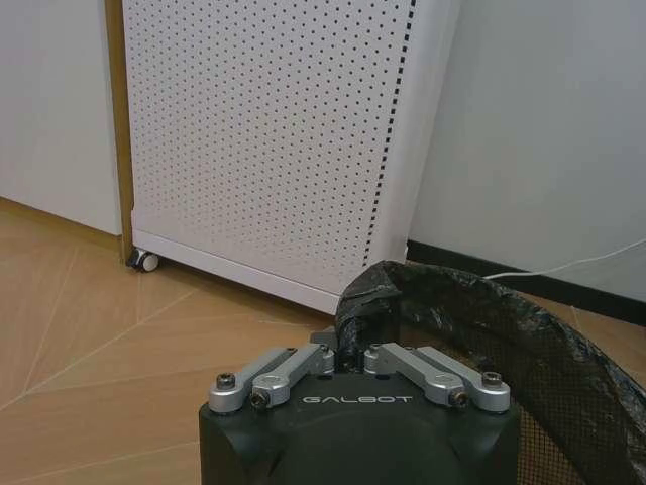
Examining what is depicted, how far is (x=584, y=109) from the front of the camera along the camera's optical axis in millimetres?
874

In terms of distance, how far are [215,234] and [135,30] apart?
0.388 m

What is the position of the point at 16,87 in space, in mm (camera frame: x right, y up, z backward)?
(-657, 340, -837)

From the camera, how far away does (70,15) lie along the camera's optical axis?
2.371 feet

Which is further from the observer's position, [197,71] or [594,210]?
[594,210]

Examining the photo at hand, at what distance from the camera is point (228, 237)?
0.765 metres

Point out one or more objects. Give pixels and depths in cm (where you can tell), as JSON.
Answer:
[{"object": "white perforated cabinet", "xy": [273, 140], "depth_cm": 66.1}, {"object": "trash bin", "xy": [486, 332]}]

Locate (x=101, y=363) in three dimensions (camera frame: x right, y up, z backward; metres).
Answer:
(-0.351, -0.182, -0.618)

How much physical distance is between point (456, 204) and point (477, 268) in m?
0.181

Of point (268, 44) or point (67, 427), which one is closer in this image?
point (67, 427)

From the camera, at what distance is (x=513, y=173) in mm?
972

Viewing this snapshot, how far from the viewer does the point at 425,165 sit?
104.7 cm

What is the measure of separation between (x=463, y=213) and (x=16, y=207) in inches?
47.57

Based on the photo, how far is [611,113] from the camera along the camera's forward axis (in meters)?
0.857

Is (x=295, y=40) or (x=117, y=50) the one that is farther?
(x=117, y=50)

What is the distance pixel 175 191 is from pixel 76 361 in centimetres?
34.6

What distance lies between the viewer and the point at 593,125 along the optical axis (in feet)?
2.880

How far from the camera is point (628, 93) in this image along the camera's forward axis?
32.88 inches
